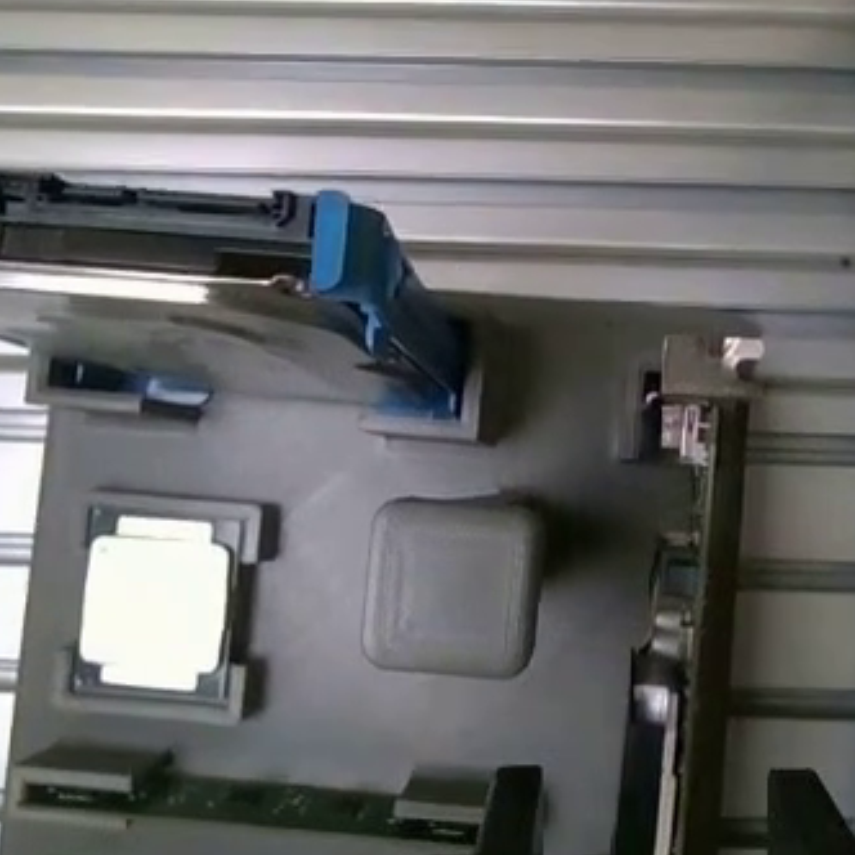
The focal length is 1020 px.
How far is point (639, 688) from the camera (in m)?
0.23
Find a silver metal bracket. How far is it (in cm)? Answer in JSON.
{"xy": [706, 364], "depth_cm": 19.0}
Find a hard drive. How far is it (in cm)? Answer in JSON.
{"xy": [117, 281], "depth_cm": 16.7}
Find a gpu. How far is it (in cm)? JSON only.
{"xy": [696, 554], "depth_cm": 23.8}
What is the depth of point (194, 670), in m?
0.29
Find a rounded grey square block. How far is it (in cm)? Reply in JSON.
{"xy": [454, 580], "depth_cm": 16.8}
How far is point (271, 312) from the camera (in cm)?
17.3
